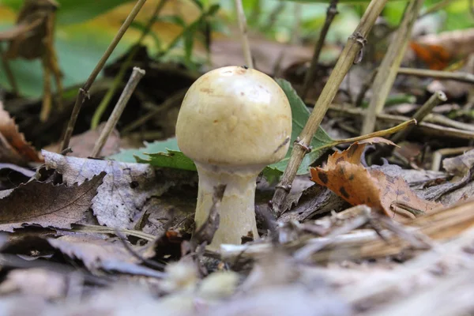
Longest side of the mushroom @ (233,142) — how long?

54 mm

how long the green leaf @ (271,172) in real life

83 mm

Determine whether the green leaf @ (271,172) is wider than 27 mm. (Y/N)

Y

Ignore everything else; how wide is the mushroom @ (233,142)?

34 mm

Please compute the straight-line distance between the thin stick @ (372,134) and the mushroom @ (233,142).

69 mm

